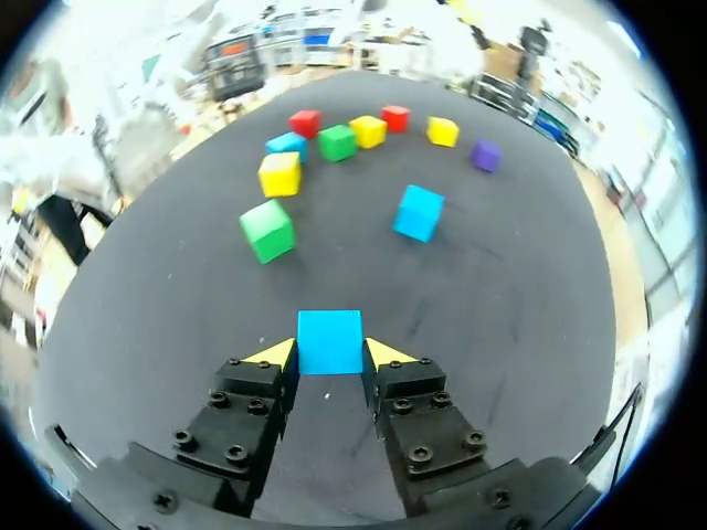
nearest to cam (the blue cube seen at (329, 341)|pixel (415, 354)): the blue cube seen at (329, 341)
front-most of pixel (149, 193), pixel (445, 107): pixel (149, 193)
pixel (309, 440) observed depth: 109 mm
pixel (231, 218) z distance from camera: 205 mm
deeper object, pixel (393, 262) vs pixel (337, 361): pixel (393, 262)
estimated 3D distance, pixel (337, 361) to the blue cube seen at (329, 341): 10 mm
